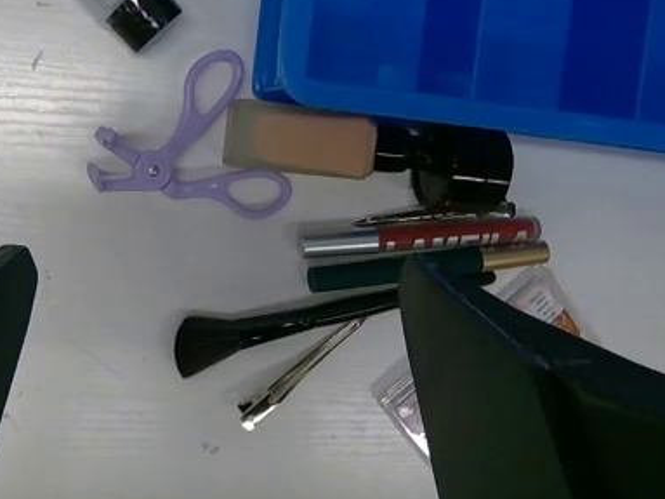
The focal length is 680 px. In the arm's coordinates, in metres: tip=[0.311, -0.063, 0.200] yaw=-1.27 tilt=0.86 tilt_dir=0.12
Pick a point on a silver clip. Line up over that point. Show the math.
Silver clip: pixel (296, 378)
Where the gripper would land: (152, 207)
Offset right in the image ~ 0.074 m
Offset up in the image ~ -0.088 m
Image right, in the arm's axes = (cos(yaw), sin(yaw)) = (cos(-1.27), sin(-1.27)) = (0.296, -0.955)
Image up, in the arm's axes = (-sin(yaw), cos(yaw)) = (0.955, 0.296)
Move = offset right * image right + offset up * image up = 0.074 * (0.296, -0.955) + (-0.088) * (0.955, 0.296) = (-0.062, -0.097) m
Goal = tip + move = (0.311, -0.063) + (-0.062, -0.097) = (0.249, -0.160) m
Length of the move = sqrt((-0.062)**2 + (-0.097)**2) = 0.115 m
Lined up already (within 0.02 m)? 0.115 >= 0.02, so no
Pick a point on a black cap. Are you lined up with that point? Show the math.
Black cap: pixel (476, 166)
Where the gripper would land: (152, 207)
Offset right in the image ~ 0.148 m
Offset up in the image ~ 0.022 m
Image right, in the arm's axes = (cos(yaw), sin(yaw)) = (cos(-1.27), sin(-1.27)) = (0.296, -0.955)
Image up, in the arm's axes = (-sin(yaw), cos(yaw)) = (0.955, 0.296)
Move = offset right * image right + offset up * image up = 0.148 * (0.296, -0.955) + 0.022 * (0.955, 0.296) = (0.065, -0.135) m
Goal = tip + move = (0.311, -0.063) + (0.065, -0.135) = (0.376, -0.198) m
Length of the move = sqrt(0.065**2 + (-0.135)**2) = 0.150 m
Lined up (within 0.02 m)? 0.150 >= 0.02, so no
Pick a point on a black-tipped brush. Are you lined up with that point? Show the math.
Black-tipped brush: pixel (266, 327)
Where the gripper would land: (152, 207)
Offset right in the image ~ 0.057 m
Offset up in the image ~ -0.060 m
Image right, in the arm's axes = (cos(yaw), sin(yaw)) = (cos(-1.27), sin(-1.27)) = (0.296, -0.955)
Image up, in the arm's axes = (-sin(yaw), cos(yaw)) = (0.955, 0.296)
Move = offset right * image right + offset up * image up = 0.057 * (0.296, -0.955) + (-0.060) * (0.955, 0.296) = (-0.040, -0.072) m
Goal = tip + move = (0.311, -0.063) + (-0.040, -0.072) = (0.271, -0.135) m
Length of the move = sqrt((-0.040)**2 + (-0.072)**2) = 0.082 m
Lined up (within 0.02 m)? 0.082 >= 0.02, so no
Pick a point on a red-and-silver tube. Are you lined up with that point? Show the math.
Red-and-silver tube: pixel (422, 235)
Where the gripper would land: (152, 207)
Offset right in the image ~ 0.136 m
Offset up in the image ~ -0.014 m
Image right, in the arm's axes = (cos(yaw), sin(yaw)) = (cos(-1.27), sin(-1.27)) = (0.296, -0.955)
Image up, in the arm's axes = (-sin(yaw), cos(yaw)) = (0.955, 0.296)
Move = offset right * image right + offset up * image up = 0.136 * (0.296, -0.955) + (-0.014) * (0.955, 0.296) = (0.027, -0.134) m
Goal = tip + move = (0.311, -0.063) + (0.027, -0.134) = (0.338, -0.197) m
Length of the move = sqrt(0.027**2 + (-0.134)**2) = 0.137 m
Lined up (within 0.02 m)? 0.137 >= 0.02, so no
